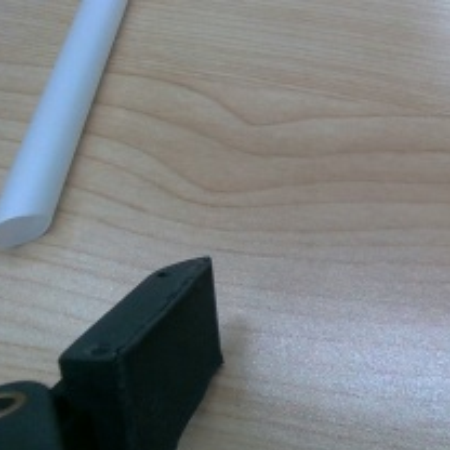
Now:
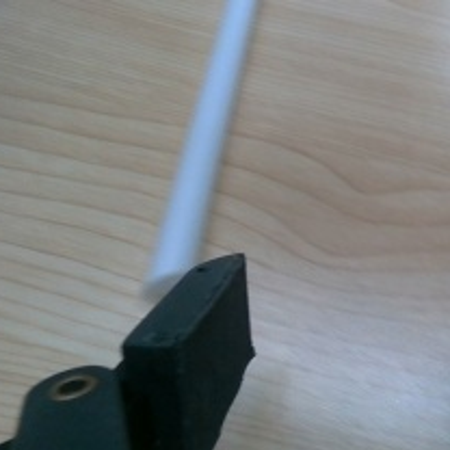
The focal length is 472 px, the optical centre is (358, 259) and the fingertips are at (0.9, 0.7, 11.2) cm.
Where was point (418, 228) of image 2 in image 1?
[315, 159]
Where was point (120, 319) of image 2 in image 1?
out of view
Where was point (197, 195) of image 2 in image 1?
[57, 138]
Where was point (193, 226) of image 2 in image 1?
[50, 169]
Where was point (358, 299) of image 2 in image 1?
[239, 238]
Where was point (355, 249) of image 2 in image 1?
[240, 185]
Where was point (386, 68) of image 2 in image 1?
out of view
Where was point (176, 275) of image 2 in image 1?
[25, 221]
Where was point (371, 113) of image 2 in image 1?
[269, 42]
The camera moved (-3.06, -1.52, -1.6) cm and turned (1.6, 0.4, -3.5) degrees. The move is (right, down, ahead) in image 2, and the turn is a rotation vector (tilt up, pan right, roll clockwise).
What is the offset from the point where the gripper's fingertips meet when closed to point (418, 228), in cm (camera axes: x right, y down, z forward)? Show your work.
In image 1: (315, 159)
Lens distortion: small
Corrected for the turn = (315, 159) rotated by (-1.6, -0.4, 3.5) degrees = (318, 170)
Parallax in x = 318 - 418 = -100 px
Pixels from centre = 318 - 358 = -40 px
Depth = (focal length * move right - pixels from centre * move ahead) / parallax = (472 * (-3.06) - (-40) * (-1.6)) / (-100) = (-1444.32 - 64) / (-100) = -1508.32 / (-100) = 15.1 cm
Right of the camera = (x - centre x) * depth / focal length = (418 - 358) * 15.1 / 472 = 1.9 cm
Down from the camera = (y - centre y) * depth / focal length = (228 - 259) * 15.1 / 472 = -1.0 cm
Offset = (right, down, depth) - fingertips = (1.9, -1.0, 15.1) - (0.9, 0.7, 11.2) = (1.0, -1.7, 3.9) cm
If I closed now, would that point be between the fingertips? no
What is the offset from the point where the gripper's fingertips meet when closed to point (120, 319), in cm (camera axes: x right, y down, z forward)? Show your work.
In image 1: out of view, so can't triangulate
Depth: about 12.9 cm
Right of the camera = (x - centre x) * depth / focal length = (120 - 358) * 12.9 / 472 = -6.5 cm
Down from the camera = (y - centre y) * depth / focal length = (319 - 259) * 12.9 / 472 = 1.6 cm
Offset = (right, down, depth) - fingertips = (-6.5, 1.6, 12.9) - (0.9, 0.7, 11.2) = (-7.4, 0.9, 1.7) cm
If I closed now, would that point be between the fingertips? no
